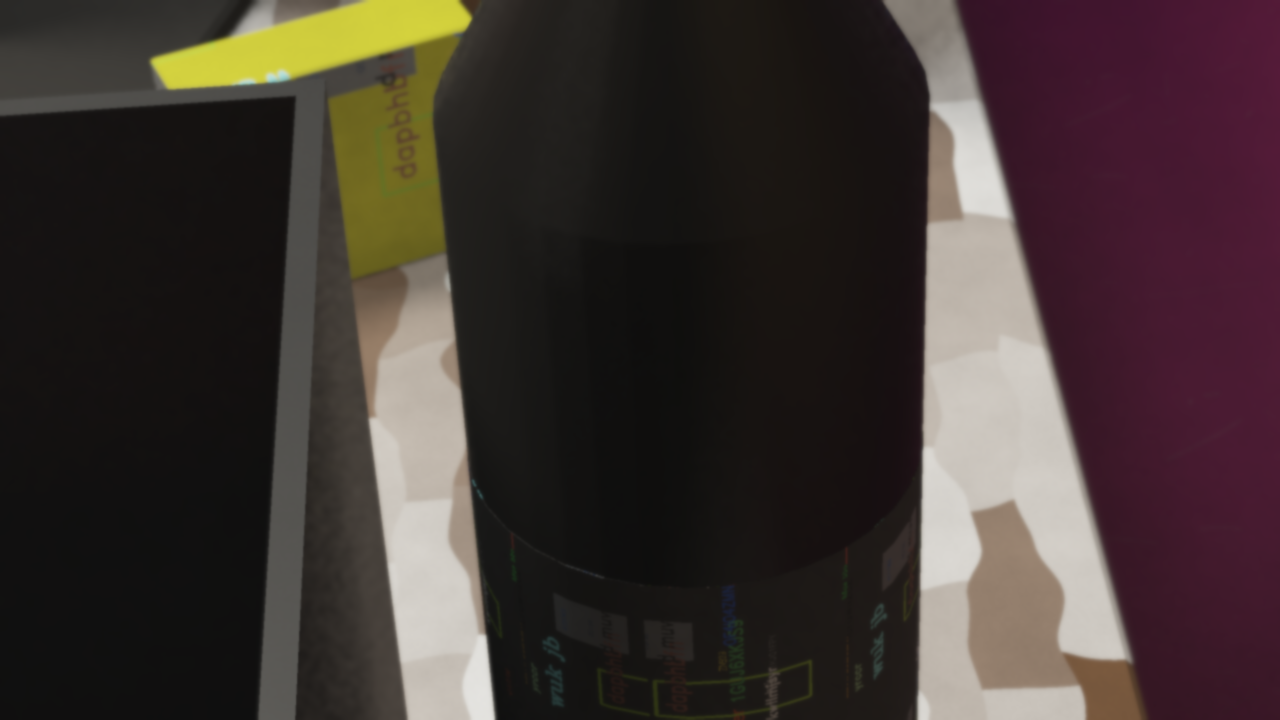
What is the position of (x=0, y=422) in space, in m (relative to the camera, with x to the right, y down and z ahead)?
(-0.128, 0.013, 0.599)

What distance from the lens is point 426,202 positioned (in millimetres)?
875

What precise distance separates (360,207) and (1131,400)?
3.442 feet

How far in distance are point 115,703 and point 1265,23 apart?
165.2 cm

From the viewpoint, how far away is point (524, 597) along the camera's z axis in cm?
56.5

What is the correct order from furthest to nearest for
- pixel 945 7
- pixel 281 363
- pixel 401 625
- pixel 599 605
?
pixel 945 7
pixel 401 625
pixel 599 605
pixel 281 363

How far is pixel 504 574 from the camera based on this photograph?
568 millimetres

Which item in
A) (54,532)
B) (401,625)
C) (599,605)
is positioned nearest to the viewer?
(599,605)

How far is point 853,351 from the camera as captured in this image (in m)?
0.523

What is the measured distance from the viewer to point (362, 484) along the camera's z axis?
0.581 meters

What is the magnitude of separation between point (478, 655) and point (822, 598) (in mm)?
216

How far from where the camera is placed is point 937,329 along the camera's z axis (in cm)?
85.0

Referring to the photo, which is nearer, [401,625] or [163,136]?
[163,136]

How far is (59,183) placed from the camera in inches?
22.22

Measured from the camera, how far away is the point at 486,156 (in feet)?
1.664

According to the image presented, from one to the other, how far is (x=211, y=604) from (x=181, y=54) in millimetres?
253

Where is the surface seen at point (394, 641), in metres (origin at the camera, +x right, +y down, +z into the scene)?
(-0.052, 0.060, 0.638)

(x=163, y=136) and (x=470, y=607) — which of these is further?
(x=470, y=607)

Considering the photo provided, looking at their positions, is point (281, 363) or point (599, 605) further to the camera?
point (599, 605)

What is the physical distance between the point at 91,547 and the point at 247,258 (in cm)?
8.2

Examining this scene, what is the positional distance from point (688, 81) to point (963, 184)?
1.394ft

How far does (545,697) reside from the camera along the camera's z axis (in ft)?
1.893

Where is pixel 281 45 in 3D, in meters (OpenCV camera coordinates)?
(-0.101, -0.089, 0.843)
